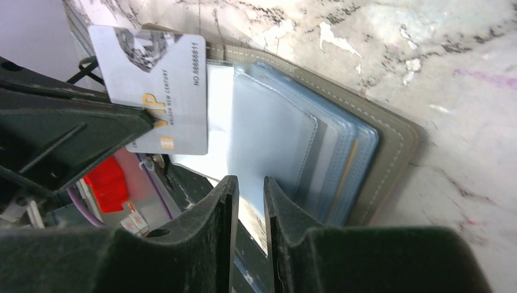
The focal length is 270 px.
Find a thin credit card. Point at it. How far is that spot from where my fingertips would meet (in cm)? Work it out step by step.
Where the fingertips would meet: at (250, 181), depth ~ 14.9 cm
Thin credit card: at (151, 60), depth ~ 13.3 cm
Forward = object depth - fingertip depth = 13.3 - 14.9 = -1.6 cm
Right of the fingertips ~ -5.0 cm
Down from the fingertips ~ -6.3 cm
Total distance = sqrt(forward**2 + right**2 + down**2) = sqrt((-1.6)**2 + (-5.0)**2 + (-6.3)**2) = 8.2 cm
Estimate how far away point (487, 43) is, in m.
0.068
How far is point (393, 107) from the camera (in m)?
0.093
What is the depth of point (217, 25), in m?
0.153
